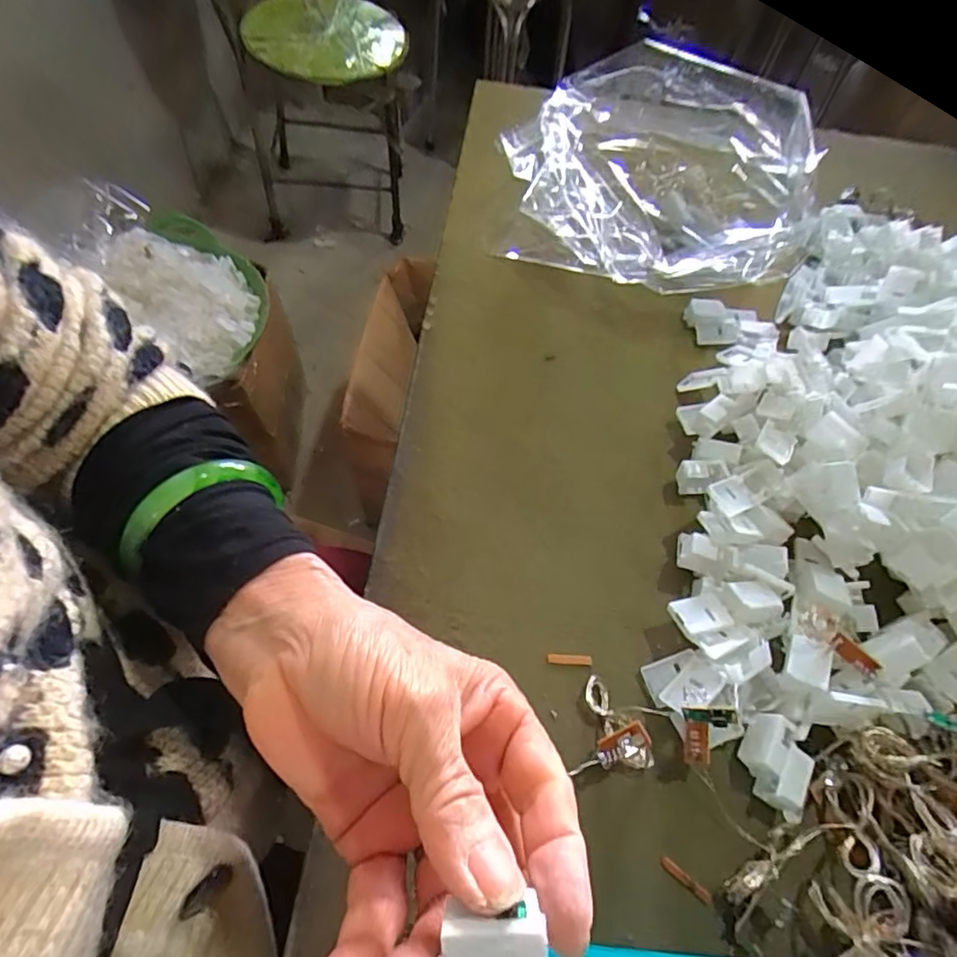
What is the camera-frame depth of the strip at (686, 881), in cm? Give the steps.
Opposite edges: (660, 859), (712, 903)
Actual size parallel to the image plane ≈ 2.8 cm
Size in pixels = √((712 − 660)² + (903 − 859)²) = 68 px
Focal length ≈ 550 px
Depth = focal length × actual size / size in pixels = 550 × 2.8 / 68 = 22.6 cm
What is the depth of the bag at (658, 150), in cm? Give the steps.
Opposite edges: (503, 154), (820, 154)
Actual size parallel to the image plane ≈ 24.2 cm
Size in pixels = 820 − 503 = 317 px
Depth = focal length × actual size / size in pixels = 550 × 24.2 / 317 = 42.0 cm
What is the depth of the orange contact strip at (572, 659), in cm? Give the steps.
Opposite edges: (546, 659), (592, 661)
Actual size parallel to the image plane ≈ 2.3 cm
Size in pixels = √((592 − 546)² + (661 − 659)²) = 46 px
Depth = focal length × actual size / size in pixels = 550 × 2.3 / 46 = 27.5 cm
